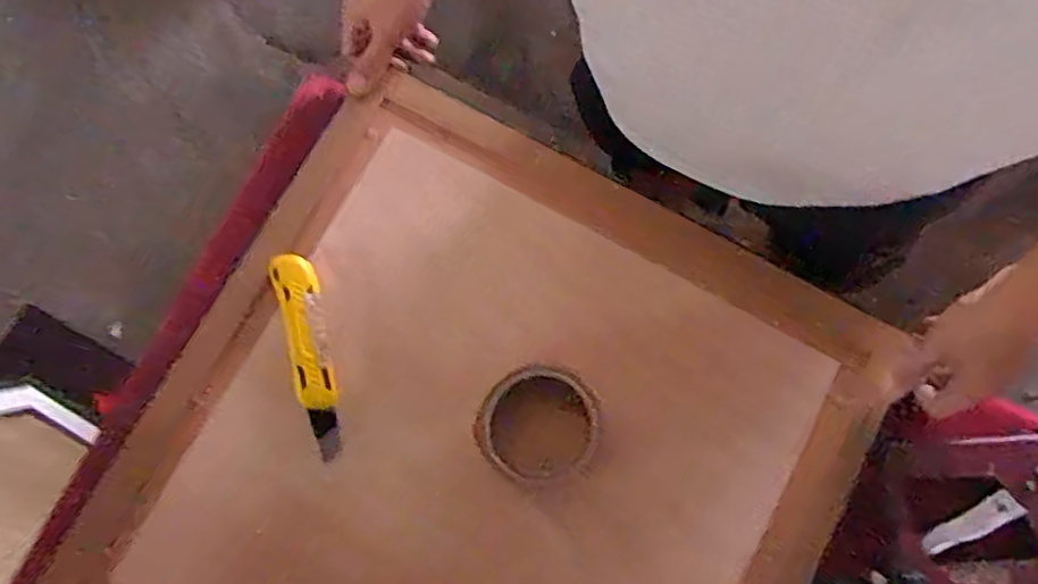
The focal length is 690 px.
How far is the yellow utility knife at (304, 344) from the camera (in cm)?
55.9
